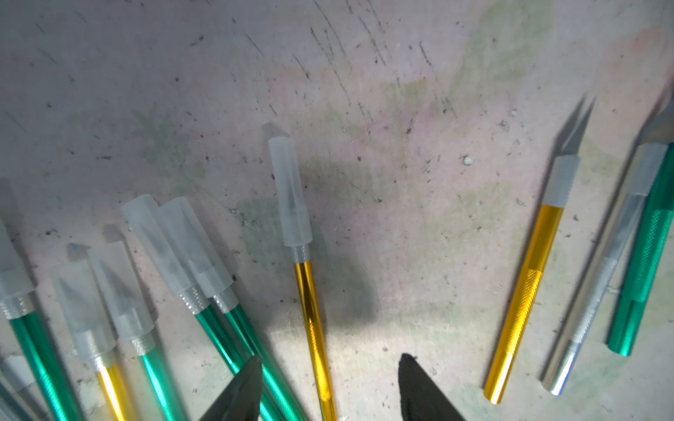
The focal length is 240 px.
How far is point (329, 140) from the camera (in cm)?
9.7
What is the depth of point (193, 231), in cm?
10.1
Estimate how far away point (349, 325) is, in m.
0.112
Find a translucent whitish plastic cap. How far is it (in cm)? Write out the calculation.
Pixel: (108, 258)
Opposite edges: (104, 245), (138, 337)
Span in pixels = √((138 - 104)² + (337 - 245)²) = 98 px
True span ≈ 4.0 cm
Distance from the camera = focal length × true span / span in pixels = 240 × 4.0 / 98 = 9.8 cm
